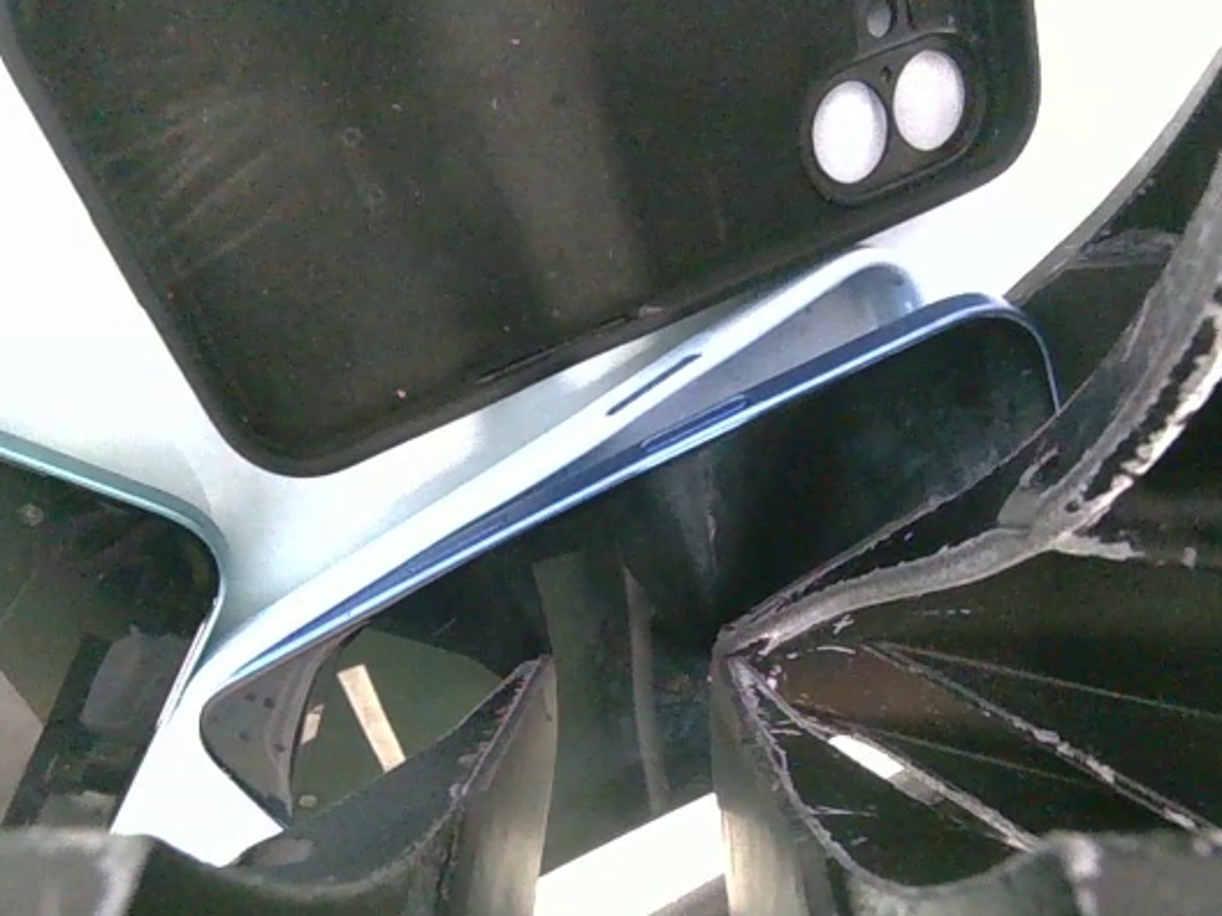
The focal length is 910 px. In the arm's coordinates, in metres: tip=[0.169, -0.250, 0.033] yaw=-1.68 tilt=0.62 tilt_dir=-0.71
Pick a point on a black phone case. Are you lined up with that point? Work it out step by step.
Black phone case: at (467, 202)
Where the gripper would land if lowered vertically: (600, 635)
Offset right in the picture ≈ -0.016 m
Offset up in the picture ≈ 0.071 m
Picture right, in the arm's axes = (cos(yaw), sin(yaw)) = (cos(-1.68), sin(-1.68)) = (-0.109, -0.994)
Picture up, in the arm's axes = (-sin(yaw), cos(yaw)) = (0.994, -0.109)
Move = offset right * picture right + offset up * picture up = -0.016 * (-0.109, -0.994) + 0.071 * (0.994, -0.109) = (0.072, 0.008) m
Goal = tip + move = (0.169, -0.250) + (0.072, 0.008) = (0.241, -0.242) m
Length of the move = sqrt(0.072^2 + 0.008^2) = 0.072 m
Lined up (within 0.02 m)? 0.072 >= 0.02, so no
